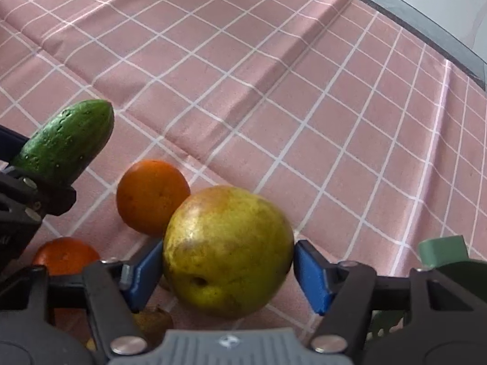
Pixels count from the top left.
Does the width of the yellow fruit at column 228, row 244 exceed 89 mm?
No.
Using depth, how far is the yellow fruit at column 228, row 244 from the dark green cucumber at column 64, row 147? Roughly is fine.
102 mm.
Tell me how far into the scene the dark green cucumber at column 64, row 147 sits, measured from the camera. Roughly is fine.
159 mm.
